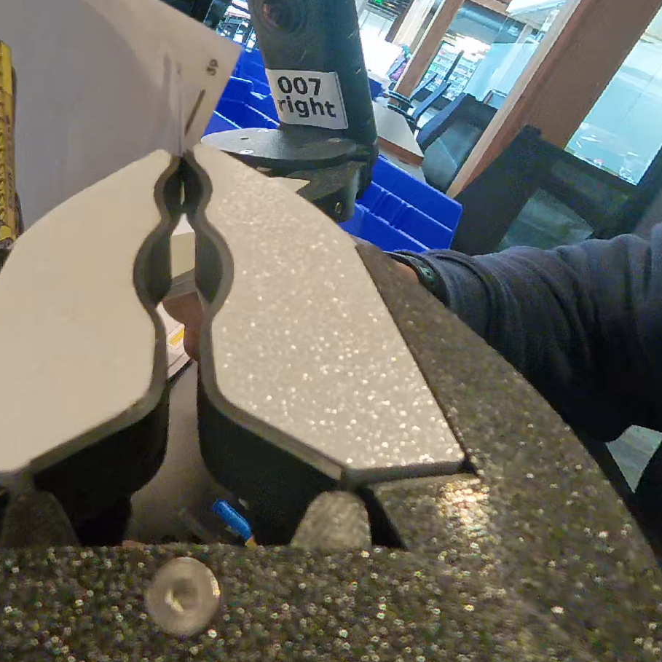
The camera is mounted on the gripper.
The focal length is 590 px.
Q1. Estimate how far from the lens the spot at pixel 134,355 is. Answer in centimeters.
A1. About 7.6 cm from the camera.

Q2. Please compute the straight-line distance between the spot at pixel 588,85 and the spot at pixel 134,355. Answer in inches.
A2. Straight line: 75.9 in.

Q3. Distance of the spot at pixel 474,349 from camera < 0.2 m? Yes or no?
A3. Yes

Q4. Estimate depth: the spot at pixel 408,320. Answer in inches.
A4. It's roughly 3.5 in from the lens.

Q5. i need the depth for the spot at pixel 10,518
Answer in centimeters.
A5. It's 5.9 cm away.

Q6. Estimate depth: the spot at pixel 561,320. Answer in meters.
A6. The depth is 0.446 m.

